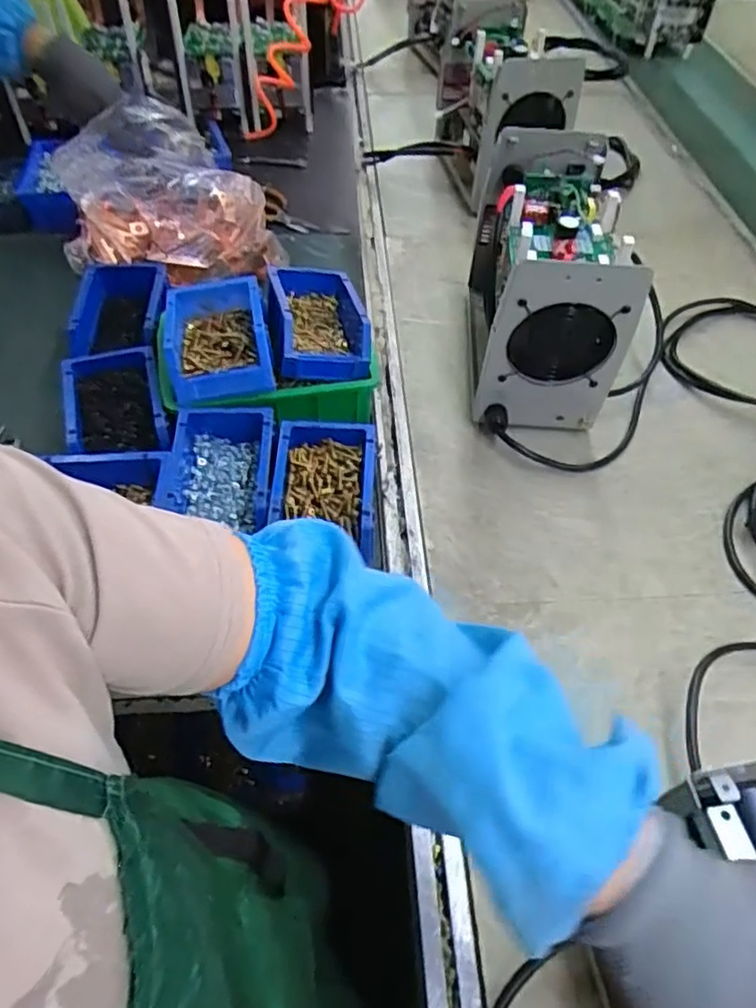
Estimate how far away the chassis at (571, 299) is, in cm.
79.3
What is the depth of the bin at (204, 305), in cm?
71.9
